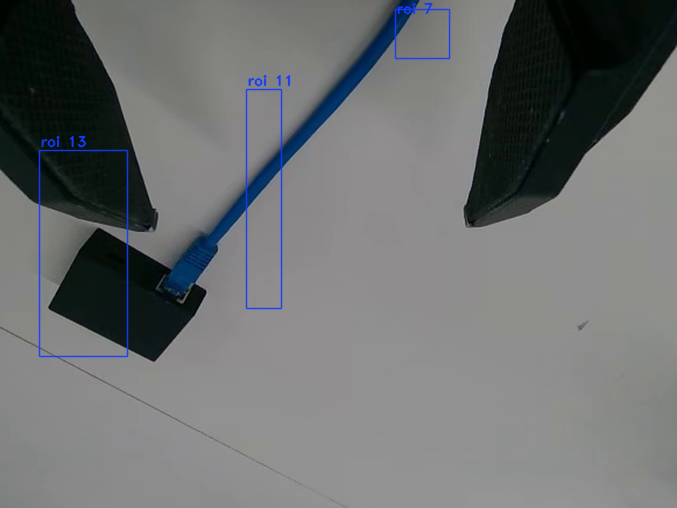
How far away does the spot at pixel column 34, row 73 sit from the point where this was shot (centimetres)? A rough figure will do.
7 centimetres

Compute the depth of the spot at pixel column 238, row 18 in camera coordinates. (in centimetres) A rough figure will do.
14 centimetres

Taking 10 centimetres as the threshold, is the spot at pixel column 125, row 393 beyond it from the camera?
yes

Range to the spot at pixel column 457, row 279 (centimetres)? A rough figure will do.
21 centimetres

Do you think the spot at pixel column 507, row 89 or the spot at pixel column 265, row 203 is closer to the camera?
the spot at pixel column 507, row 89

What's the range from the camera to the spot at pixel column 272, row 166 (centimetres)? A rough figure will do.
17 centimetres

